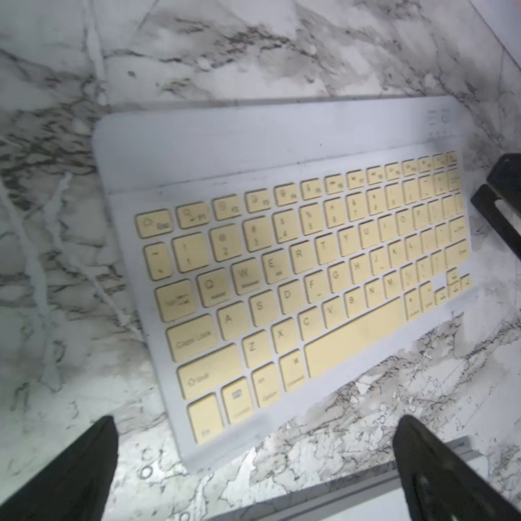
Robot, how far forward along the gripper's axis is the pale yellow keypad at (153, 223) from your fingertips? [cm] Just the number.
5.3
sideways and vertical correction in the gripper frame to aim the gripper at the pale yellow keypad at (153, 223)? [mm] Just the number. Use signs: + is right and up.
-41, 48
